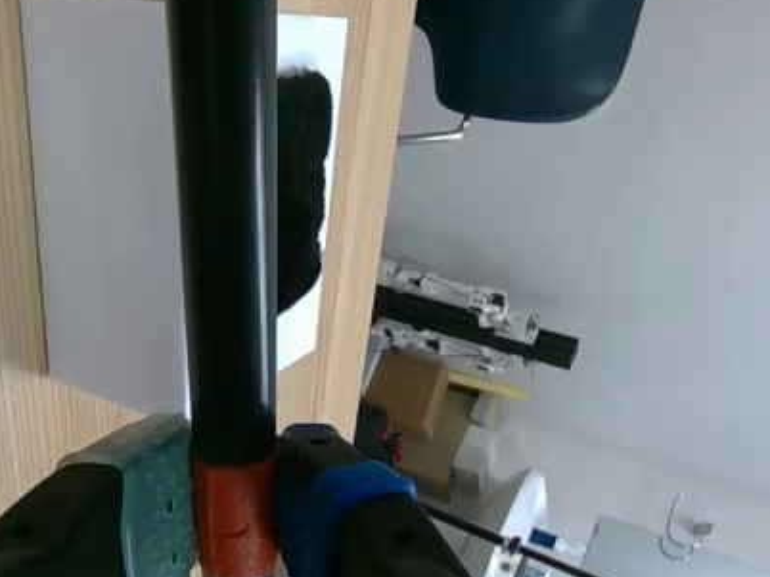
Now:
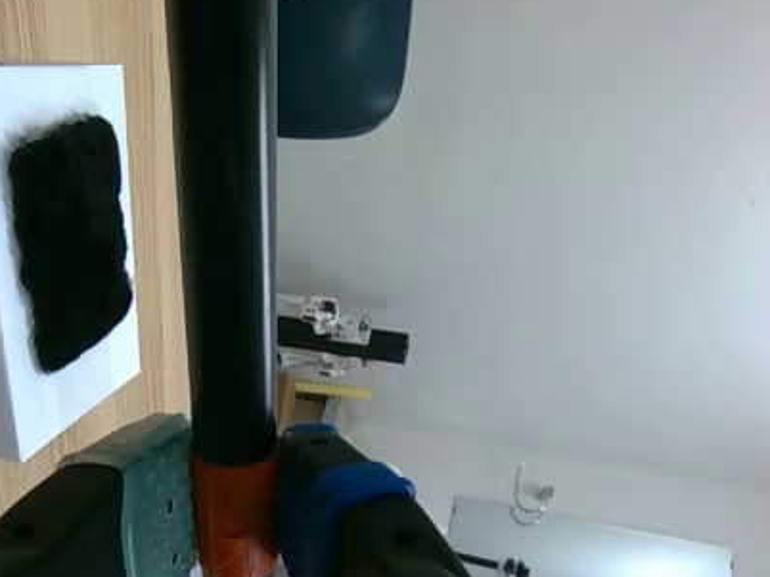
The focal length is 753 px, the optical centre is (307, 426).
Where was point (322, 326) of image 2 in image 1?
[488, 319]
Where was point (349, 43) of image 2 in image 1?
[571, 20]
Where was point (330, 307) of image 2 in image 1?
[499, 300]
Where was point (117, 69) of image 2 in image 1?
[342, 23]
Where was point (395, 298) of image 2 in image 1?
[567, 296]
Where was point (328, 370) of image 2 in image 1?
[486, 365]
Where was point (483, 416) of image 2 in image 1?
[645, 437]
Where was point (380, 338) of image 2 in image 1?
[547, 339]
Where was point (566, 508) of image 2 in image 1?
[719, 548]
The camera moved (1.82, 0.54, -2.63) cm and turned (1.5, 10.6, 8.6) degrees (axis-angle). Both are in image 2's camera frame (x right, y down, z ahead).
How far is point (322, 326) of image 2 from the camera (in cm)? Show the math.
Match in image 1: (488, 319)
Lens distortion: small
Without the rotation = (488, 319) rotated by (-1.5, -10.6, -8.6) degrees = (330, 327)
Parallax in x = 330 − 322 = 8 px, too small to triangulate
Depth ≈ 189.5 cm
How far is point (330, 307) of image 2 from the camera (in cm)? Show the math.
Match in image 1: (499, 300)
Lens distortion: small
Without the rotation = (499, 300) rotated by (-1.5, -10.6, -8.6) degrees = (337, 307)
Parallax in x = 337 − 330 = 7 px, too small to triangulate
Depth ≈ 185.9 cm
